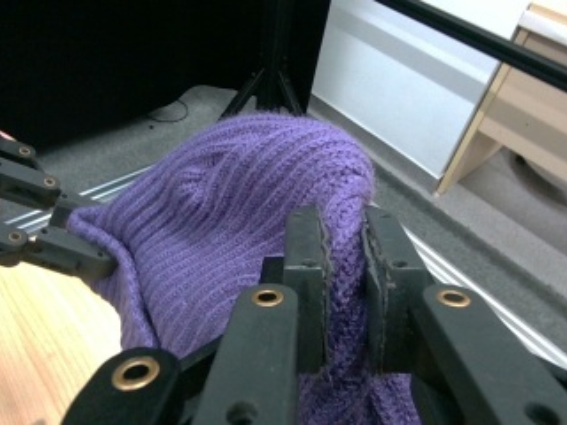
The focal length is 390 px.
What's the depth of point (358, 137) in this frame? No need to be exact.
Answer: 67 in.
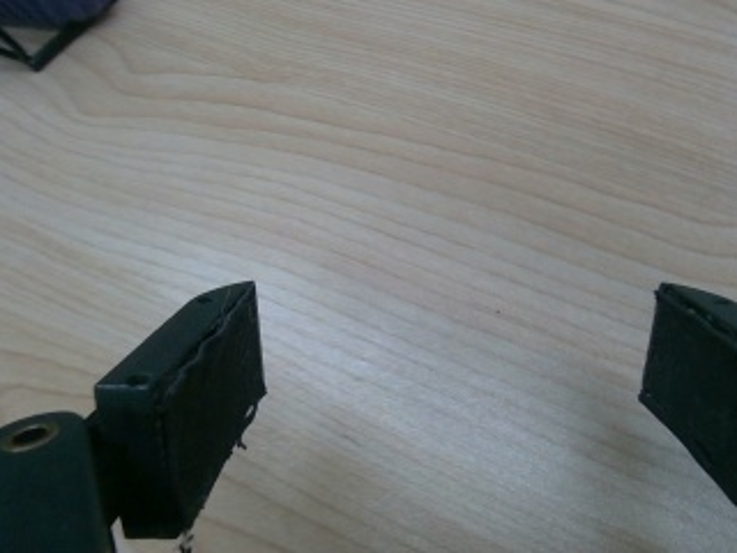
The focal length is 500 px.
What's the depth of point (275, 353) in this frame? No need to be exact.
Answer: 5 in.
